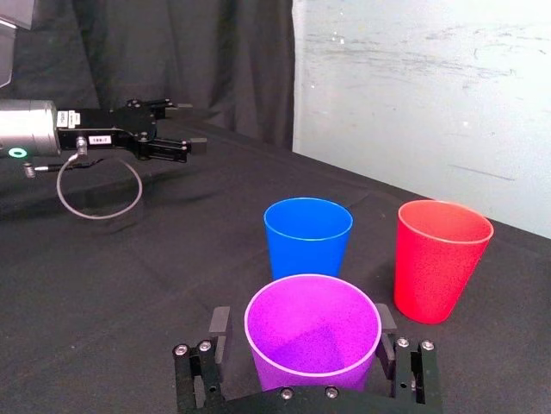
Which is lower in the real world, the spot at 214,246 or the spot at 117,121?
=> The spot at 214,246
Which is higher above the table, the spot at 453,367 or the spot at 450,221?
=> The spot at 450,221
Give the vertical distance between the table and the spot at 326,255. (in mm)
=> About 68 mm
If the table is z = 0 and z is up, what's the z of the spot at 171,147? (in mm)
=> About 87 mm
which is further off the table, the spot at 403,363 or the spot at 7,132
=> The spot at 7,132
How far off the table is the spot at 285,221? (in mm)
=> About 65 mm
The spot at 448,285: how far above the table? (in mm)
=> About 45 mm
